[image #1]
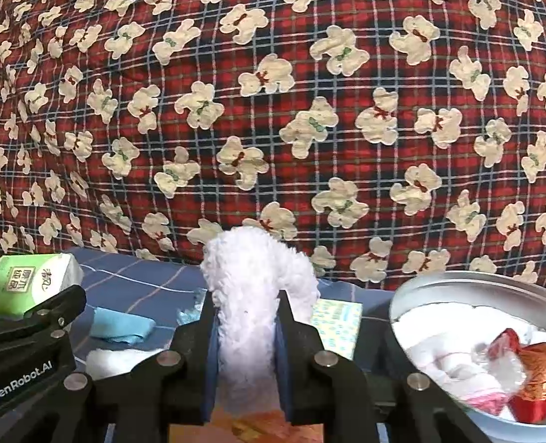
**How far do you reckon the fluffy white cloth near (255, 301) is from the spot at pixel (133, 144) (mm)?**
Around 435 mm.

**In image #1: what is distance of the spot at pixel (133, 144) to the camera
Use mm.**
Around 446 mm.

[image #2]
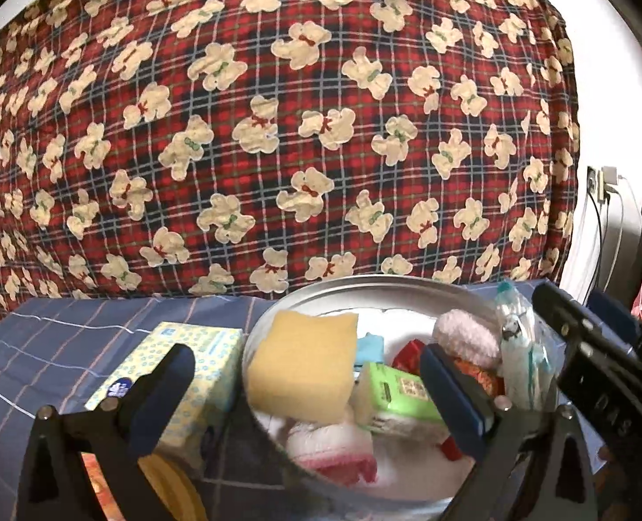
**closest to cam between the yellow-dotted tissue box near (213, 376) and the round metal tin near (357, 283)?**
The yellow-dotted tissue box.

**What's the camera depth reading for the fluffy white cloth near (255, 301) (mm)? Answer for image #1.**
Around 100 mm.

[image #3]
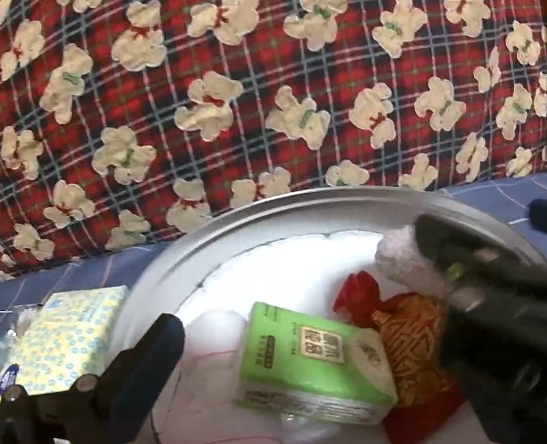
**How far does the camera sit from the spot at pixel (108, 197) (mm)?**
Around 334 mm.

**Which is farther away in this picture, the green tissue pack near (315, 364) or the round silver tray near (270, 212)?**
The round silver tray.

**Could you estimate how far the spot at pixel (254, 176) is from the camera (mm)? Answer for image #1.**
Around 428 mm.

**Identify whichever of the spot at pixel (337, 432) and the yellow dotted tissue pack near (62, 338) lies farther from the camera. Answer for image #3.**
The yellow dotted tissue pack near (62, 338).

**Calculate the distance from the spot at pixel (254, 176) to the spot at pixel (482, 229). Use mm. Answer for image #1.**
Around 364 mm.

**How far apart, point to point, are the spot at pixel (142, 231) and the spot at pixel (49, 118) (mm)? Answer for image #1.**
Around 310 mm.

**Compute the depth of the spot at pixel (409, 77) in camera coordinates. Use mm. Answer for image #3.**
Around 321 mm.

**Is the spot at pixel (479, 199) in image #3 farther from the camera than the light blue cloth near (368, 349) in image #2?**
Yep.

